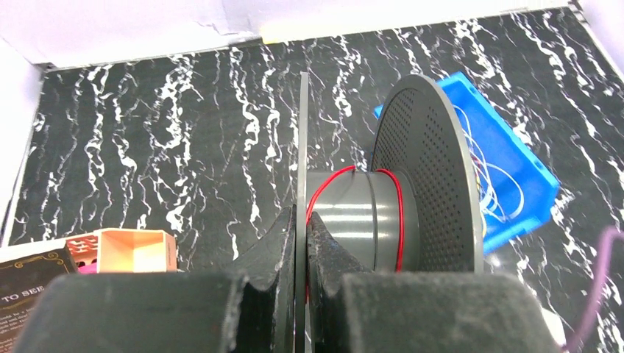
Question: For this image, is the point at column 592, row 327 less than 9 in away from the camera? Reply YES or NO.
Answer: NO

Question: How far is the point at column 93, row 145 from me, looking through this camera? [inches]
Answer: about 21.8 in

Question: Check whether the point at column 37, row 273 lies at a greater depth than the point at column 26, row 115. Reply YES or NO.
Answer: NO

Question: Could you estimate how far the point at column 133, row 120 is from the camera? [inches]
Answer: about 22.7 in

